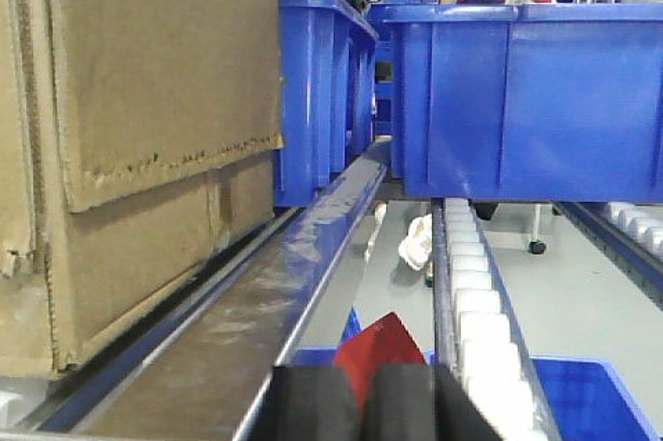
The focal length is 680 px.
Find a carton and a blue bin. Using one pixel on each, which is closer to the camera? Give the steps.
Carton: at (96, 55), depth: about 24.9 cm
Blue bin: at (508, 116), depth: about 62.5 cm
Comparison: 24.9 < 62.5
Closer to the camera: carton
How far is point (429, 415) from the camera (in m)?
0.093
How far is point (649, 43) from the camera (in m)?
0.592
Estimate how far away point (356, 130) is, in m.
0.834
